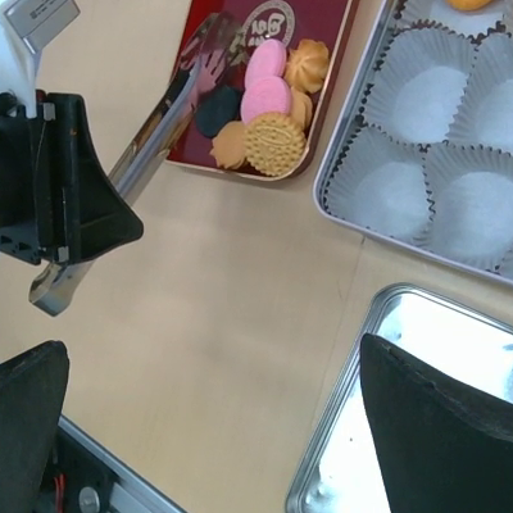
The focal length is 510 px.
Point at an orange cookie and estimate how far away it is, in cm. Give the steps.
Position in the image: (308, 64)
Edges: (300, 90), (315, 41)
Size in pixels = √((315 − 300)² + (90 − 41)²) = 51 px
Actual size ≈ 3.7 cm
Depth = focal length × actual size / size in pixels = 510 × 3.7 / 51 = 37.0 cm
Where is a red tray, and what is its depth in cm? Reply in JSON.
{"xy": [285, 7], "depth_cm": 40.2}
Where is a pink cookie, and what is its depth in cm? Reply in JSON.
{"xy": [268, 60], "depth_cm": 38.1}
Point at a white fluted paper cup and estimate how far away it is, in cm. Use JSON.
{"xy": [511, 112], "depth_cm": 28.3}
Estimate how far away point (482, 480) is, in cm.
7.6
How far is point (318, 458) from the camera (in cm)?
34.3
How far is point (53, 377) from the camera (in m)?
0.137
